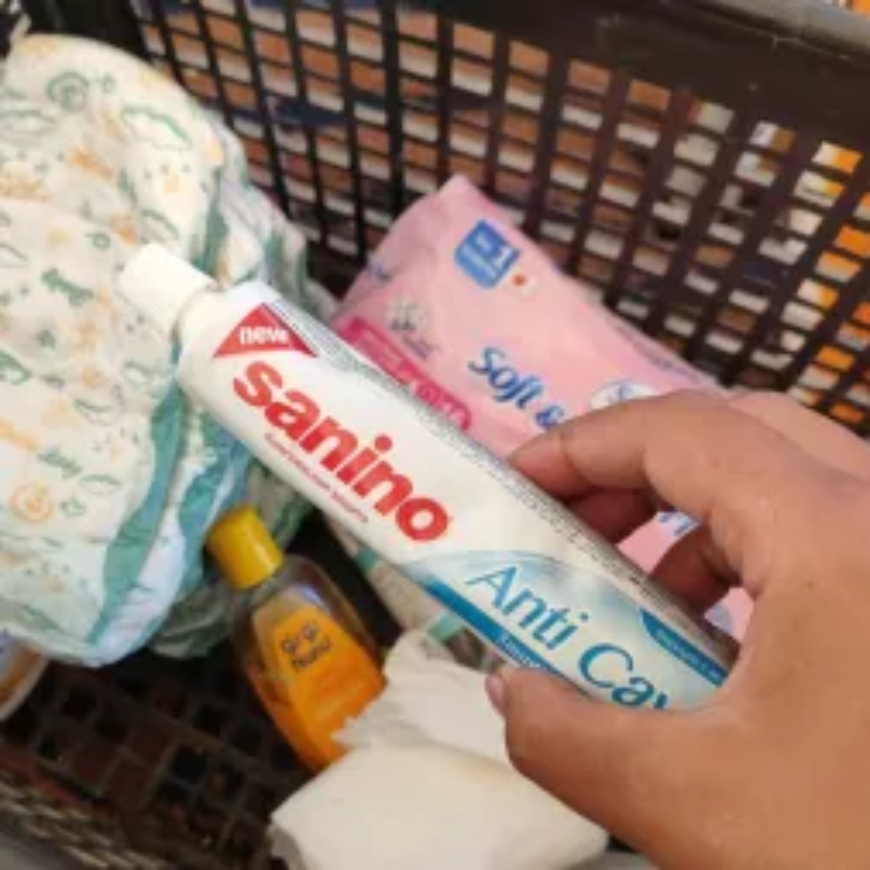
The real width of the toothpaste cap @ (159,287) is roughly 1.5 centimetres.
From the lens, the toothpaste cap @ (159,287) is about 53.1 centimetres away.
